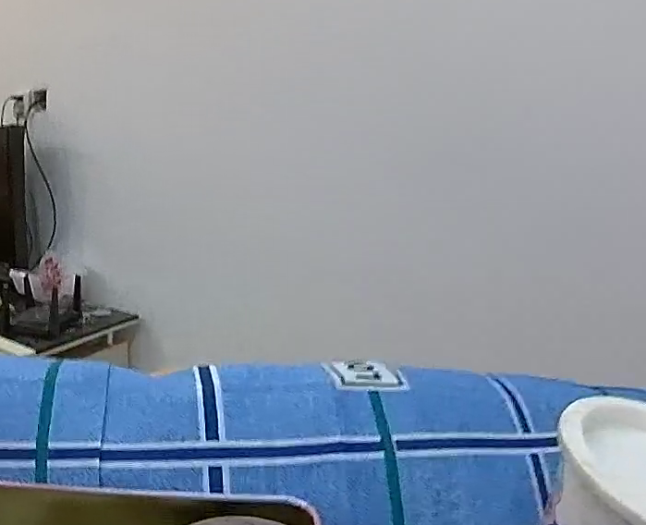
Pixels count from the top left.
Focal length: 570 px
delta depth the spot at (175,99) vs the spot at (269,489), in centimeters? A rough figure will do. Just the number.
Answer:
116
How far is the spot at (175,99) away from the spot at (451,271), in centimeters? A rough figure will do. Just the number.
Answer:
79
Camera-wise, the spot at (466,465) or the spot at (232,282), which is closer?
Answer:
spot at (466,465)
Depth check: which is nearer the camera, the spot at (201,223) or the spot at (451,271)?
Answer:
spot at (451,271)
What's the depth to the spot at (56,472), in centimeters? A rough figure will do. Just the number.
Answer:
21
